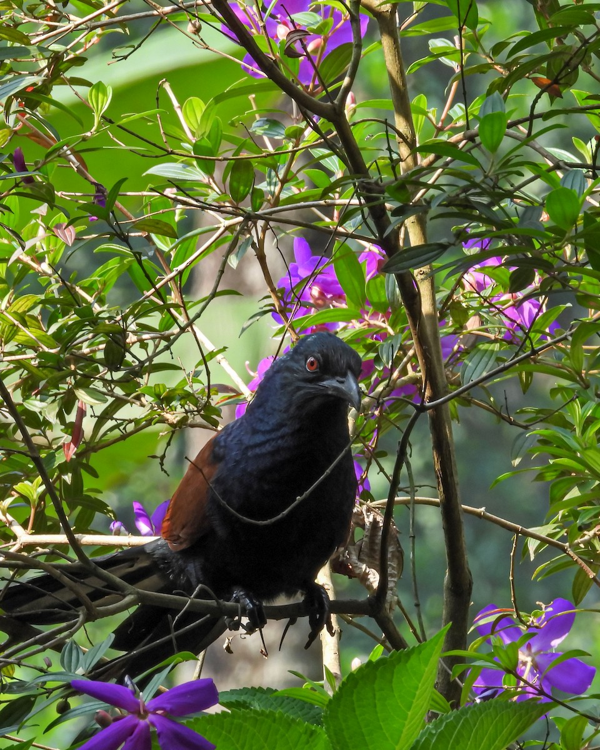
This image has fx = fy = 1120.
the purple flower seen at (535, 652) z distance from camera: 68.9 centimeters
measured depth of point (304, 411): 84.4 centimeters
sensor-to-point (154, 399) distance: 85.6 centimeters
